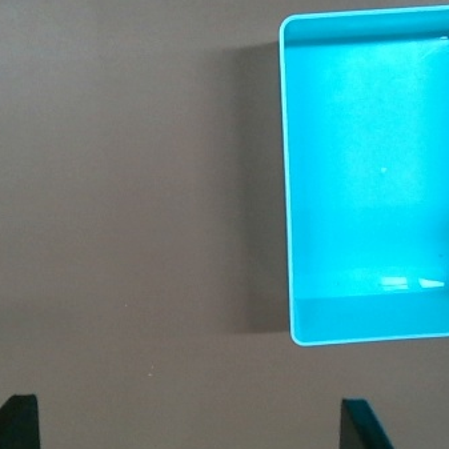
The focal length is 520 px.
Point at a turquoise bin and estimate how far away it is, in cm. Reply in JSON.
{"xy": [413, 104], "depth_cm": 57.4}
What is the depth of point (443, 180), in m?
0.594
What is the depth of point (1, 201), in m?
0.596
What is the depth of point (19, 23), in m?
0.552
